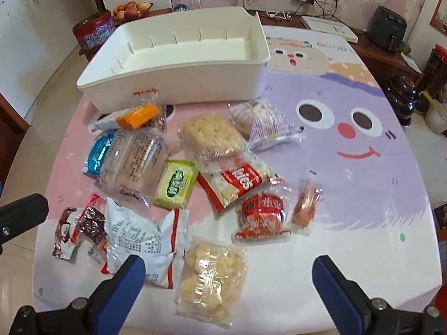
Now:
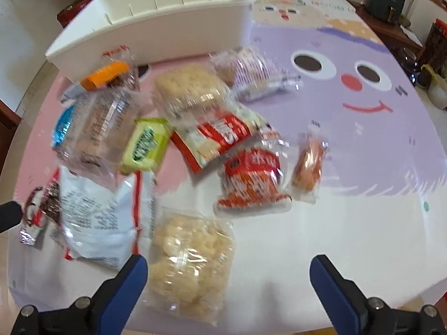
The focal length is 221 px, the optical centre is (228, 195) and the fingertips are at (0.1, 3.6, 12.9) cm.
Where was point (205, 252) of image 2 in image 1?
[226, 271]
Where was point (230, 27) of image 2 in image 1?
[247, 81]
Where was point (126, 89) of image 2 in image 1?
[157, 131]
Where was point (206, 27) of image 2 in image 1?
[227, 79]
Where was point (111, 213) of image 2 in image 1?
[157, 241]
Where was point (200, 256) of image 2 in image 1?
[222, 274]
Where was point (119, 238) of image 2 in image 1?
[161, 259]
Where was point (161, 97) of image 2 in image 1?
[189, 142]
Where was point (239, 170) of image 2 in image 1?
[254, 211]
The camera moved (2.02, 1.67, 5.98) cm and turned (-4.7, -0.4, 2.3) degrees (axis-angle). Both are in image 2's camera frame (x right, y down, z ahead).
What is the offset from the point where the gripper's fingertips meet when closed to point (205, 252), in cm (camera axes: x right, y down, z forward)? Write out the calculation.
Same point in image 1: (226, 271)
Lens distortion: small
With the camera's turn undone = (226, 271) rotated by (4.7, 0.4, -2.3) degrees = (230, 251)
Disparity in x = 230 - 205 = 25 px
Pixels from centre = 230 - 228 = 2 px
Depth = (focal length × move right - pixels from centre × move ahead) / disparity = (221 × 2.02 - 2 × 5.98) / 25 = (446.42 - 11.96) / 25 = 434.46 / 25 = 17.4 cm
Right of the camera = (x - centre x) × depth / focal length = (205 - 228) × 17.4 / 221 = -1.8 cm
Down from the camera = (y - centre y) × depth / focal length = (252 - 195) × 17.4 / 221 = 4.5 cm
From the fingertips = (right, down, depth) - fingertips = (-1.8, 4.5, 17.4) - (0.1, 3.6, 12.9) = (-1.9, 0.9, 4.5) cm
Would the fingertips close on that exact spot? no
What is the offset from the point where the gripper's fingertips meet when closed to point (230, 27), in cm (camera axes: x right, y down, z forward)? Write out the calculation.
Same point in image 1: (247, 81)
Lens distortion: too large to triangulate
Depth ≈ 21.3 cm
Right of the camera ≈ 0.3 cm
Down from the camera ≈ -20.7 cm
From the fingertips = (right, down, depth) - fingertips = (0.3, -20.7, 21.3) - (0.1, 3.6, 12.9) = (0.2, -24.3, 8.4) cm
Would the fingertips close on that exact spot? no
